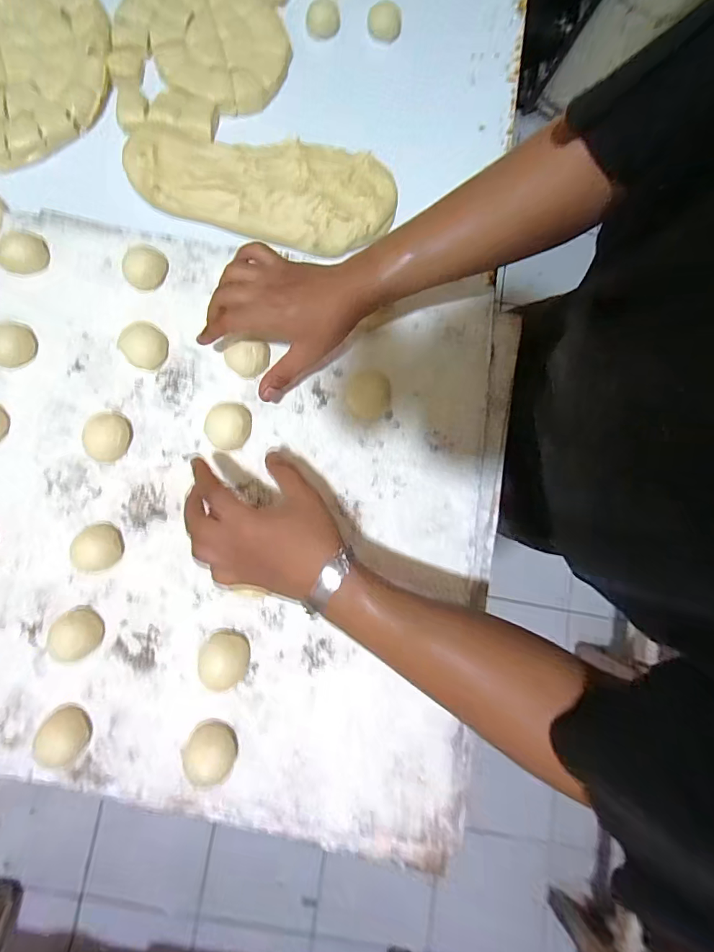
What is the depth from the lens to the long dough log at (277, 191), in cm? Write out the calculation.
Edges: (122, 166), (394, 214)
Actual size across the line of sight ≈ 36.3 cm
Size in pixels = √((394 − 122)² + (214 − 166)²) = 276 px
Focal length ≈ 460 px
Distance from the camera = focal length × actual size / size in pixels = 460 × 36.3 / 276 = 60.5 cm
